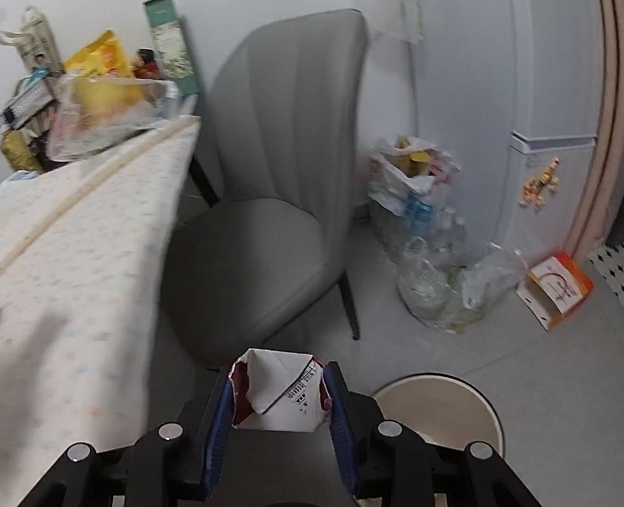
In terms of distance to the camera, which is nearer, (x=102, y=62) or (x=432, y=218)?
(x=102, y=62)

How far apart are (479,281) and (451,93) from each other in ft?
1.88

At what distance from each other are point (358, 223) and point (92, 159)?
1.10 meters

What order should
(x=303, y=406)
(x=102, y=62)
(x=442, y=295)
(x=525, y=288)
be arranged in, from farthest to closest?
(x=525, y=288), (x=442, y=295), (x=102, y=62), (x=303, y=406)

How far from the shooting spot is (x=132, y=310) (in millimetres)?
196

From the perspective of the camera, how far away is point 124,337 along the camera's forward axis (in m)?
0.18

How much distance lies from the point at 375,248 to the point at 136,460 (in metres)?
1.24

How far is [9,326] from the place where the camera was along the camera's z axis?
0.20m

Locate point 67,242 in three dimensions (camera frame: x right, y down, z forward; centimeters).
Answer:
(-28.0, -2.2, 28.2)

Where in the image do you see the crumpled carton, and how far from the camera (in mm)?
(278, 391), 109 mm

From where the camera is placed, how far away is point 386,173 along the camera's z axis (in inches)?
37.92

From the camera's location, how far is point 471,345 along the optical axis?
34.51 inches

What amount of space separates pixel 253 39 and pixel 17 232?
26.58 inches

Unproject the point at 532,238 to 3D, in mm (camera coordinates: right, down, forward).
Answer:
(731, -72, 849)

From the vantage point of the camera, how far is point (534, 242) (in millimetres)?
861

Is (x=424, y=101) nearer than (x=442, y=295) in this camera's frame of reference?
No

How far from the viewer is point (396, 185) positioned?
96.4 centimetres

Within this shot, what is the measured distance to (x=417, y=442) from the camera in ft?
0.23
